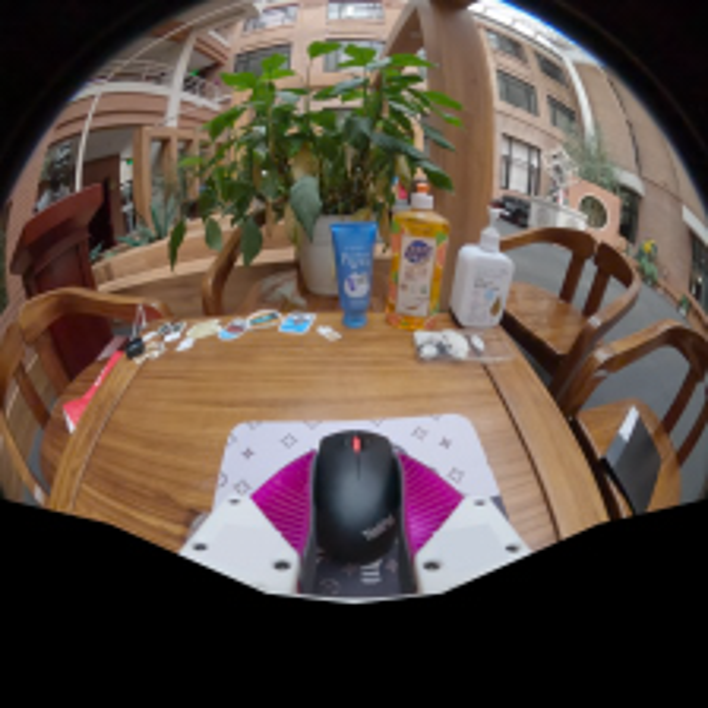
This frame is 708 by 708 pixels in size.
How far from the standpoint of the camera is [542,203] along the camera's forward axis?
3.84m

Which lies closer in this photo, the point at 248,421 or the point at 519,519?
the point at 519,519

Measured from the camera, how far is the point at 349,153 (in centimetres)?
56.9

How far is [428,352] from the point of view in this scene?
0.36 m

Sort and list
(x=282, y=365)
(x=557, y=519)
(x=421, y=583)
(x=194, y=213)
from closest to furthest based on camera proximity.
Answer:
(x=421, y=583), (x=557, y=519), (x=282, y=365), (x=194, y=213)

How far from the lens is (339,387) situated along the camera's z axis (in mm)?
325

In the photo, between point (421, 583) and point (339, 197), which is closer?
point (421, 583)

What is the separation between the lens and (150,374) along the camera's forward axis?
0.33 meters

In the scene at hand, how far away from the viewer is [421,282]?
0.38m

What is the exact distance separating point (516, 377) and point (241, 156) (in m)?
1.09

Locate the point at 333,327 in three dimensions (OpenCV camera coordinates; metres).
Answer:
(-0.033, -0.041, 0.433)

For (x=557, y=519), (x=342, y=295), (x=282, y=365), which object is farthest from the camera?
(x=342, y=295)

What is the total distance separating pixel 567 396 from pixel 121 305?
115.7 centimetres

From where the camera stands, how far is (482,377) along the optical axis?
1.097 feet

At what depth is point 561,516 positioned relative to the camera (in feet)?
0.55

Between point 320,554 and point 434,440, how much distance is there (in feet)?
0.50

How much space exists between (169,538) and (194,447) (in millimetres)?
110

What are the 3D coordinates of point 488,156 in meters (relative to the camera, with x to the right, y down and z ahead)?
(0.707, -1.039, 1.042)

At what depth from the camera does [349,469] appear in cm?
12.9

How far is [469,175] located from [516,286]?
0.65 meters

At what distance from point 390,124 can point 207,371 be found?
2.746 feet

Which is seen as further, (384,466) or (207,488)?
(207,488)

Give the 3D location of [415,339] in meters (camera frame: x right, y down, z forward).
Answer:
(0.087, -0.019, 0.388)
